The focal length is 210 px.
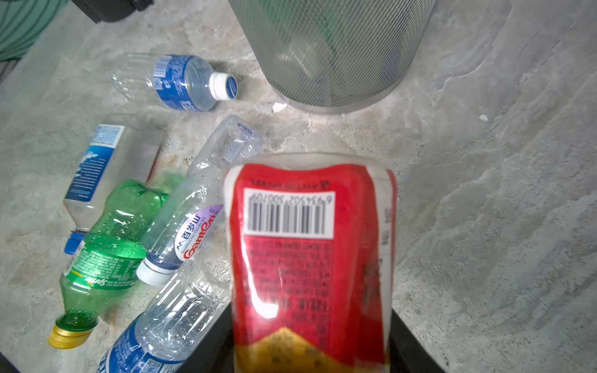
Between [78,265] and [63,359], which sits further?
[63,359]

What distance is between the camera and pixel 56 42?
407mm

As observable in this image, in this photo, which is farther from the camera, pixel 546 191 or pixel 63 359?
pixel 63 359

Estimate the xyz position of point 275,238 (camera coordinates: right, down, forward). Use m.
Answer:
(-0.008, 0.014, 0.056)

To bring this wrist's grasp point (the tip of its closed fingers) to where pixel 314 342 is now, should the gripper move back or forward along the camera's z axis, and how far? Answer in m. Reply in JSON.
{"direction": "back", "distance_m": 0.040}

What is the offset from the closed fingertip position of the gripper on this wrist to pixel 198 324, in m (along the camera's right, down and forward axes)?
(-0.090, 0.061, 0.082)

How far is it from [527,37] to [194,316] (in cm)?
46.6

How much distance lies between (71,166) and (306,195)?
1.446ft

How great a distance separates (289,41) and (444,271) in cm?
24.6

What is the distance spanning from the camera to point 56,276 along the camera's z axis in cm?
26.8

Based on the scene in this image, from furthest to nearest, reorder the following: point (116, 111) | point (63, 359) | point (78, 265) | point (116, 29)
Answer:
point (116, 29) > point (116, 111) > point (63, 359) > point (78, 265)

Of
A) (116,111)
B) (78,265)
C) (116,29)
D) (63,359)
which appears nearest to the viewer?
(78,265)

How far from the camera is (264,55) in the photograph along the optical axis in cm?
21.4

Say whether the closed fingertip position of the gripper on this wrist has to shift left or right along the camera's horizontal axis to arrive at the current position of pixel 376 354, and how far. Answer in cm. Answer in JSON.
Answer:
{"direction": "right", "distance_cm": 2.1}

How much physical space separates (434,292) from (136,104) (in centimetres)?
46.4

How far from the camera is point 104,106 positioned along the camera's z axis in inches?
13.39

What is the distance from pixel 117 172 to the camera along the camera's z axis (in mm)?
244

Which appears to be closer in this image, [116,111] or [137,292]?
[137,292]

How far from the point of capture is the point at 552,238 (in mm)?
197

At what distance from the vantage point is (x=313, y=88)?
229 millimetres

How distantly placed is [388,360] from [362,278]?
2.8cm

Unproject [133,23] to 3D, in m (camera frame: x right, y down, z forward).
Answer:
(-0.320, -0.277, 0.388)

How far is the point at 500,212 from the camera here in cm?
21.0

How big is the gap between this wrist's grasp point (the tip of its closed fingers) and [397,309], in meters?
0.15

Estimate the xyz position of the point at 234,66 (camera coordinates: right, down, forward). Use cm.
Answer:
(-11.0, -16.8, 32.1)

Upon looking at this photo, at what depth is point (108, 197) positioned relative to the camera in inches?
8.54

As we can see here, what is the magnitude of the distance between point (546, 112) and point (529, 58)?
7.0 cm
